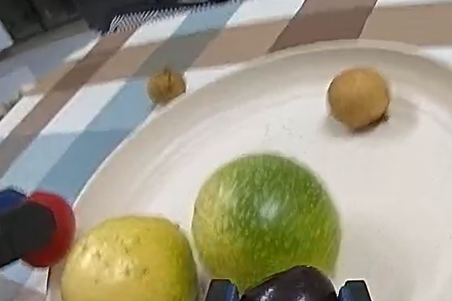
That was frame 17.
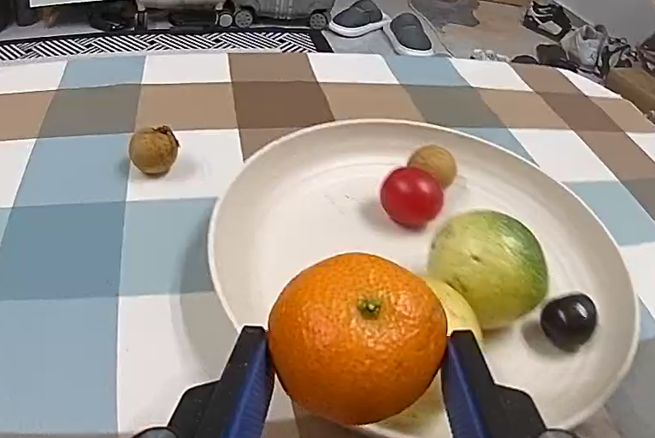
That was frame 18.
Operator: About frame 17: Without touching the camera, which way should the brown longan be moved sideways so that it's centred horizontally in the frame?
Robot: Left
